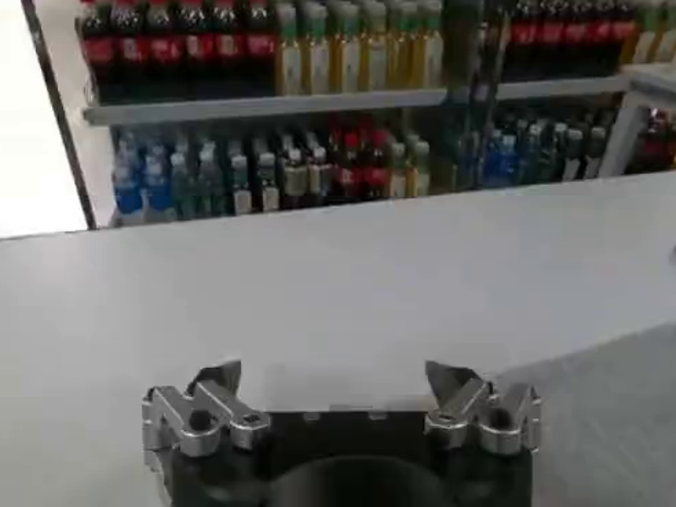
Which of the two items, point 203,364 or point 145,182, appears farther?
point 145,182

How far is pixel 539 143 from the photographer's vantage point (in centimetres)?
134.4

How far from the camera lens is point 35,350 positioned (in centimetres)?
25.9

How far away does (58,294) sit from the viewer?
0.306 meters

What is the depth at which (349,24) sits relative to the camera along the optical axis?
1081 mm

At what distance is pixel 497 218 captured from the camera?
42.5 cm

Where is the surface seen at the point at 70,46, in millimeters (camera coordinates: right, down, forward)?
(-710, -550, 1159)

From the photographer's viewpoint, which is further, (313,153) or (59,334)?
(313,153)

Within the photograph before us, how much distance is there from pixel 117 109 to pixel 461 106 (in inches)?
32.56

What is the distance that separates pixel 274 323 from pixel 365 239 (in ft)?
0.422

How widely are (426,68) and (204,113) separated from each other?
0.566 m

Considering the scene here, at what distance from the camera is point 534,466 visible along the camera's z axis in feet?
0.690

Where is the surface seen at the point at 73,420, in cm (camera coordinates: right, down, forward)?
(-13.4, 8.5, 21.9)

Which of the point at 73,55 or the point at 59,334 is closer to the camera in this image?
the point at 59,334

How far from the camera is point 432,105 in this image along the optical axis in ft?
4.180

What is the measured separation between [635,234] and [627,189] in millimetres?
107

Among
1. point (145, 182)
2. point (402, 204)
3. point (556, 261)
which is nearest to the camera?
point (556, 261)

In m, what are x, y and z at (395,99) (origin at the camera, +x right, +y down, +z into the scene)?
(0.144, -0.388, 1.164)

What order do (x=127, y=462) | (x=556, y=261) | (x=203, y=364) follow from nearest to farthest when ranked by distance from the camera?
1. (x=127, y=462)
2. (x=203, y=364)
3. (x=556, y=261)

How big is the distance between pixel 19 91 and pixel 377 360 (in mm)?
1803

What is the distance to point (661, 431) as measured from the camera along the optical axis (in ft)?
0.759

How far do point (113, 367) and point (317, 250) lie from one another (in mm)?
175

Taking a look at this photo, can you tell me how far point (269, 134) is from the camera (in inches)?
51.80
